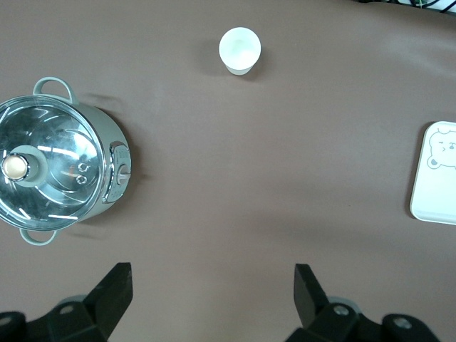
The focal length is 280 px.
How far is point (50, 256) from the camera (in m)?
0.641
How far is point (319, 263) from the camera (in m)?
0.635
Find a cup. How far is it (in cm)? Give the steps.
Pixel: (239, 48)
Endpoints: (225, 64), (255, 34)
Size in pixels = sqrt((255 - 225)^2 + (64 - 34)^2) = 42 px
True size: about 7.8 cm
Distance = focal length * true size / size in pixels = 280 * 7.8 / 42 = 52.0 cm
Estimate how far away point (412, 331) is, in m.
0.091
